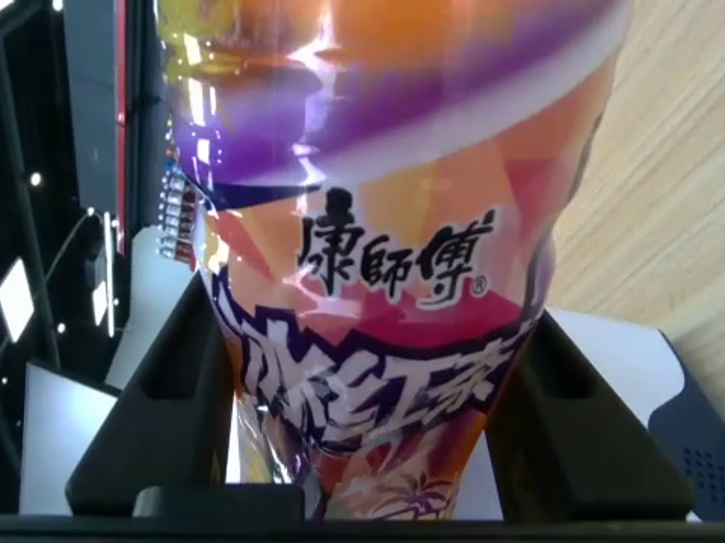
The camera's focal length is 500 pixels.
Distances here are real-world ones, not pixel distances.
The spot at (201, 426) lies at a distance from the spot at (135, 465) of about 0.010 m.
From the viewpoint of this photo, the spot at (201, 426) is 0.072 m away.
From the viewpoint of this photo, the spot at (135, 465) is 0.066 m away.
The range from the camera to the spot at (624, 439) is 0.077 m.
